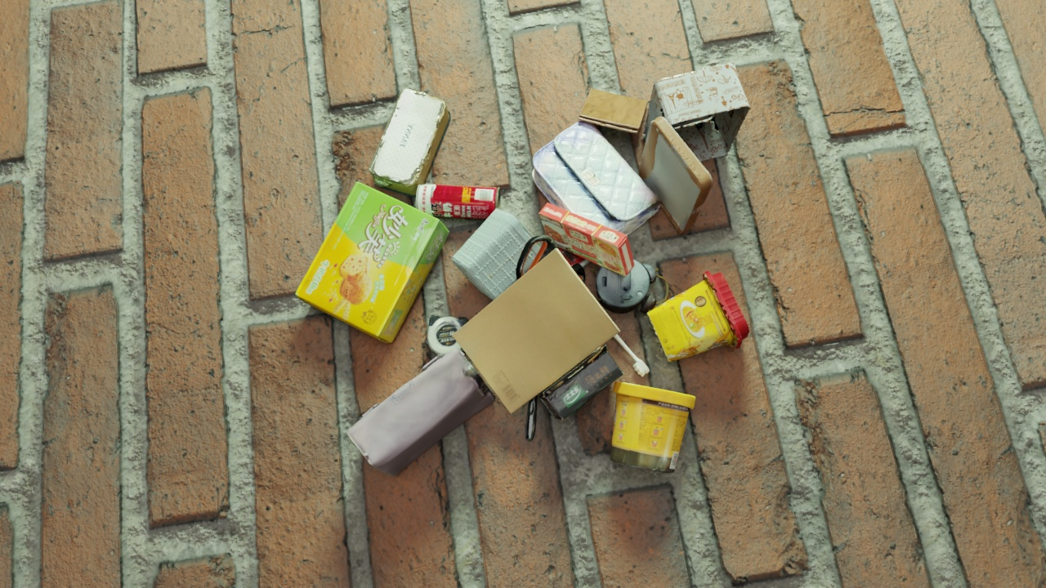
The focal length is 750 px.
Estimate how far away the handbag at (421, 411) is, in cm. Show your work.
Edges: (363, 456), (475, 371)
Real span ≈ 20.5 cm
Span in pixels = sqrt((475 - 363)^2 + (456 - 371)^2) = 141 px
Distance from the camera = focal length * real span / span in pixels = 750 * 20.5 / 141 = 109.0 cm
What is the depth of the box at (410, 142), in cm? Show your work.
Edges: (429, 95), (391, 189)
Real span ≈ 17.0 cm
Span in pixels = sqrt((429 - 391)^2 + (189 - 95)^2) = 101 px
Distance from the camera = focal length * real span / span in pixels = 750 * 17.0 / 101 = 126.2 cm
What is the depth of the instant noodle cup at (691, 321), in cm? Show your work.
Edges: (658, 339), (737, 302)
Real span ≈ 13.1 cm
Span in pixels = sqrt((737 - 658)^2 + (339 - 302)^2) = 87 px
Distance from the camera = focal length * real span / span in pixels = 750 * 13.1 / 87 = 112.9 cm
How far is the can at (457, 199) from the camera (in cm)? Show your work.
Edges: (415, 200), (497, 204)
Real span ≈ 13.4 cm
Span in pixels = sqrt((497 - 415)^2 + (204 - 200)^2) = 82 px
Distance from the camera = focal length * real span / span in pixels = 750 * 13.4 / 82 = 122.6 cm
